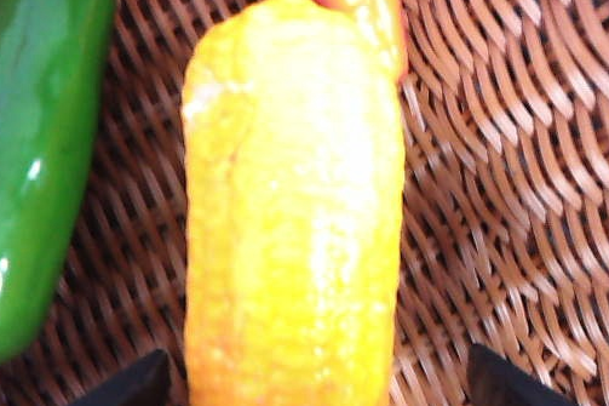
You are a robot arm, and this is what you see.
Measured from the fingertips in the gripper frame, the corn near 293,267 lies 0.01 m left, 0.03 m up and 0.01 m back.
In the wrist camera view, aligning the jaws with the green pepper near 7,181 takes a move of 0.07 m left and 0.04 m up.
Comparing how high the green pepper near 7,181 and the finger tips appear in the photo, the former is higher.
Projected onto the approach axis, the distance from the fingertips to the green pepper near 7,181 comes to 0.01 m.
